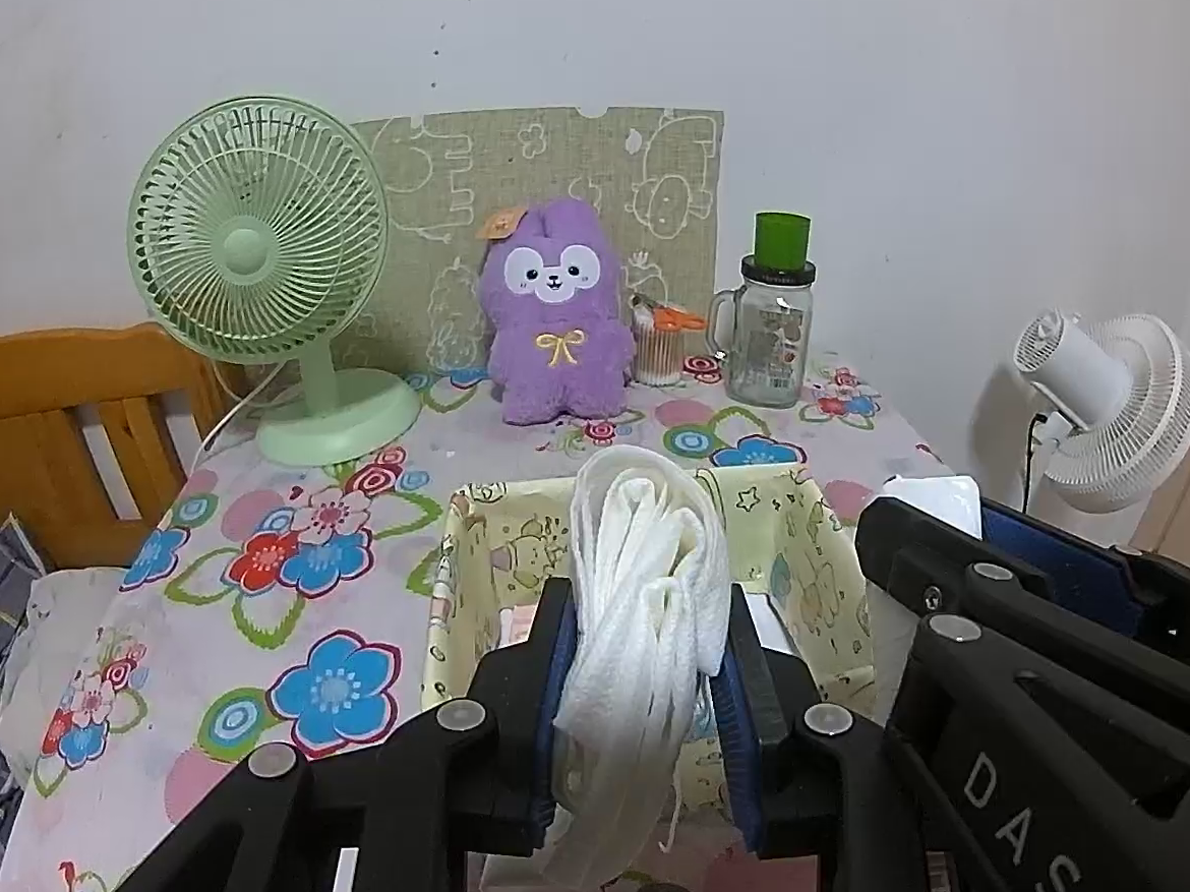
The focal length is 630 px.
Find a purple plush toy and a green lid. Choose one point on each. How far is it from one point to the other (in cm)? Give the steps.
Purple plush toy: at (548, 291), depth ≈ 55.9 cm
Green lid: at (780, 231), depth ≈ 53.8 cm
Gap across the image ≈ 21.8 cm
Depth gap = 55.9 − 53.8 = 2.1 cm
Straight-line distance = √(gap across the image² + depth gap²) = √(21.8² + 2.1²) = 21.9 cm
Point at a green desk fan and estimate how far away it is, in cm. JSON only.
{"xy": [260, 209], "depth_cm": 36.2}
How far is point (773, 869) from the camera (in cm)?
23.1
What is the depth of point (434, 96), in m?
0.538
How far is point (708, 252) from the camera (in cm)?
67.4
